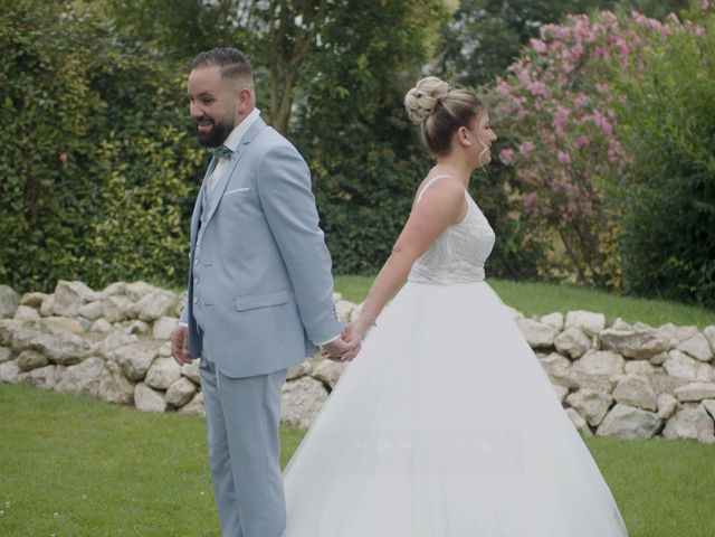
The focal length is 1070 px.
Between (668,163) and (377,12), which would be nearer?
(668,163)

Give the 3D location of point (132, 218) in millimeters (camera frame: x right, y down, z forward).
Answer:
(-2082, -460, 9883)

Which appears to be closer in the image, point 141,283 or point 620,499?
point 620,499

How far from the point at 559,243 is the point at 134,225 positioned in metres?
5.42

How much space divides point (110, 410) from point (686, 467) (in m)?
3.53

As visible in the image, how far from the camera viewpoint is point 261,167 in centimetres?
332

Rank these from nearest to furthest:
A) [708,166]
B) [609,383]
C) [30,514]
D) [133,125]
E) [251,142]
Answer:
[251,142], [30,514], [609,383], [708,166], [133,125]

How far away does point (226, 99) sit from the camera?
3.36 meters

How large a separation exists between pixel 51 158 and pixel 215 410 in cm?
660

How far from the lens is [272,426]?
348cm

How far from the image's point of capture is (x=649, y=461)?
18.6 ft

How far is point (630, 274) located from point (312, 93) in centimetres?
398

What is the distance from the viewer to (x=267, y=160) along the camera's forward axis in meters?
3.32

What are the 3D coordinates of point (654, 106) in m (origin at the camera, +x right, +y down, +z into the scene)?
(2.41, -1.31, 8.68)

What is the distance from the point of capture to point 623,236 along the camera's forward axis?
384 inches

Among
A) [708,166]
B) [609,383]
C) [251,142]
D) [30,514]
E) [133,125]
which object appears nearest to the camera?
[251,142]

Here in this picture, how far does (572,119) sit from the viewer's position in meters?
11.0

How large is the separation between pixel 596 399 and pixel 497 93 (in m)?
6.37

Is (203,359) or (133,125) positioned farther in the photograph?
(133,125)

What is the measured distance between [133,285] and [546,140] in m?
4.98

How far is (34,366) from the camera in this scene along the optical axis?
7531 millimetres

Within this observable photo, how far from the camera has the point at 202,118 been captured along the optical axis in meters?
3.37

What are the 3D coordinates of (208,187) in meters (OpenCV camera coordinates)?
(-0.50, -0.27, 3.57)
